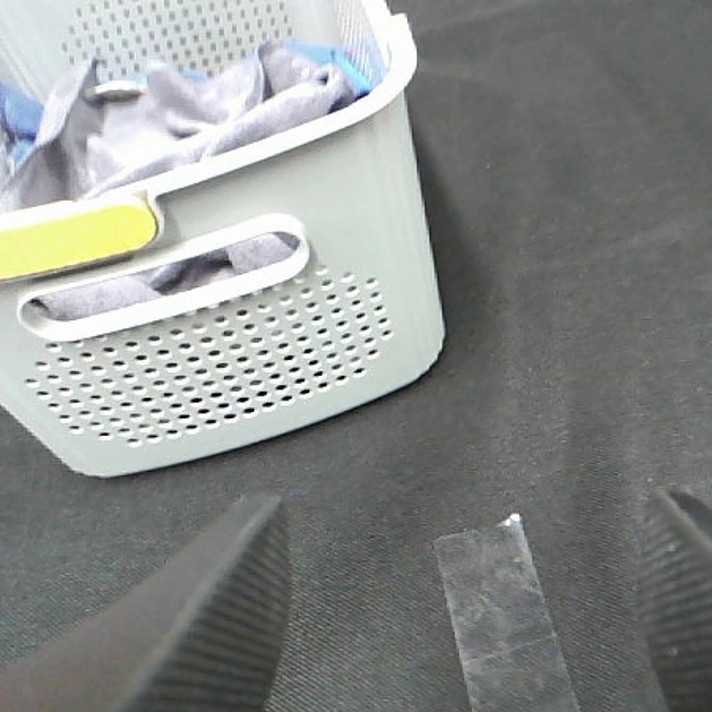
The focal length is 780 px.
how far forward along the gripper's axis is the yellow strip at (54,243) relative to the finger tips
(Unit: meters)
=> 0.191 m
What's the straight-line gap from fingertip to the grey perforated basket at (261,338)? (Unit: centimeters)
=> 27.5 cm
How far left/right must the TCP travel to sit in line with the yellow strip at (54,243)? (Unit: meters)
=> left by 0.151 m
